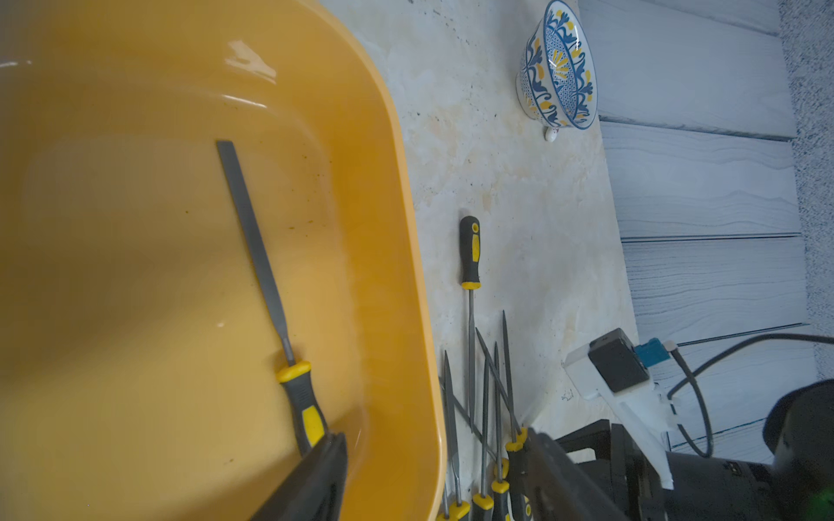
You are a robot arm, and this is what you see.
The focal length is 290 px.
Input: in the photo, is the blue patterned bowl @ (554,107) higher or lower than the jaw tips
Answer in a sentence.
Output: The blue patterned bowl @ (554,107) is higher in the photo.
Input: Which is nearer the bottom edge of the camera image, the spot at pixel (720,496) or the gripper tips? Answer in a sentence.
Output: The spot at pixel (720,496) is closer to the bottom edge than the gripper tips.
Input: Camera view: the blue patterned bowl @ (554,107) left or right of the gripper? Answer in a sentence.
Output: For alignment with the blue patterned bowl @ (554,107), the direction of travel is right.
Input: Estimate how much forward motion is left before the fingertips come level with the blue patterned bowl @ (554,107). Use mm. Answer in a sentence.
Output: Measured along the approach axis, the fingertips are short of the blue patterned bowl @ (554,107) by 288 mm.
